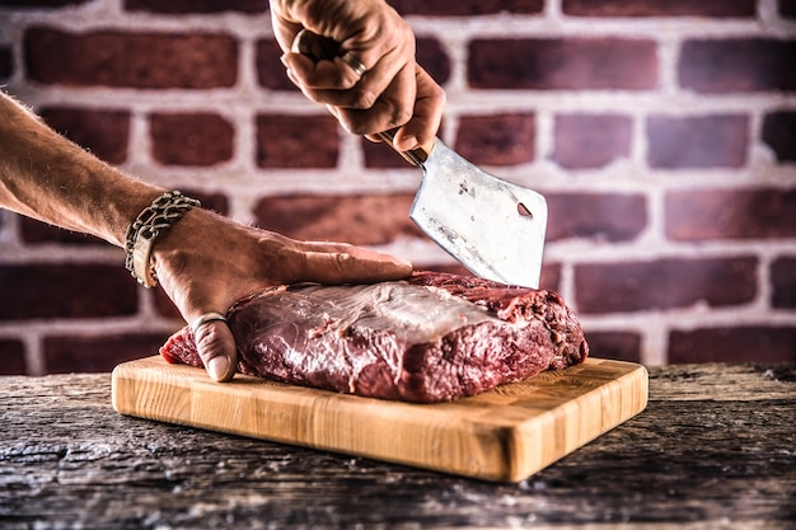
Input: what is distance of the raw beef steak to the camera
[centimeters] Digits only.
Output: 88
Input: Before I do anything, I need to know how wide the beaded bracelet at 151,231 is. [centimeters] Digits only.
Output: 2
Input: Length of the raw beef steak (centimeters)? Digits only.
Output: 28
